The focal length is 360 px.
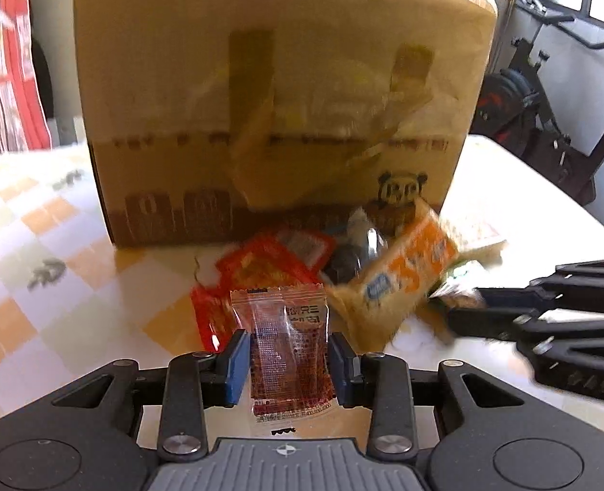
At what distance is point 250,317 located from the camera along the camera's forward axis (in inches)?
5.88

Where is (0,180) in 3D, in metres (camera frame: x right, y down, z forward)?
(-0.409, -0.093, 0.359)

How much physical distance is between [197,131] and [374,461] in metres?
0.22

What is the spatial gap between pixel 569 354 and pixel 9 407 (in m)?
0.30

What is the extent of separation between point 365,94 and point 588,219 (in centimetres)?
45.8

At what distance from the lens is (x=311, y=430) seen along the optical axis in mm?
172

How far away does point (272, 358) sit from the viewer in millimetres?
144

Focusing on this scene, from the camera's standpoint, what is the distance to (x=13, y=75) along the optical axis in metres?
0.48

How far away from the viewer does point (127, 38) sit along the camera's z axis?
17.6 cm

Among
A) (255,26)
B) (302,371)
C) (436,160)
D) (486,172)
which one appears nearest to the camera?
(302,371)

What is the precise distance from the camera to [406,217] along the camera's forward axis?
1.026ft

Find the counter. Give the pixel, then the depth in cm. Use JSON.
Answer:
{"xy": [5, 236], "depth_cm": 27.1}

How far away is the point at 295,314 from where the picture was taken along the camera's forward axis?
0.15 m

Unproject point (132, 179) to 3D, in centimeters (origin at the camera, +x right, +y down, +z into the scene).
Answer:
(-12.2, -4.9, 23.7)

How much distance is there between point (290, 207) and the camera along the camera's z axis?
27.8 cm

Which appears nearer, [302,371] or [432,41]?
[302,371]

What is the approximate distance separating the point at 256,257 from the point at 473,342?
167 millimetres

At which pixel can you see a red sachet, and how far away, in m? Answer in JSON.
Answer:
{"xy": [288, 351], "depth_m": 0.145}
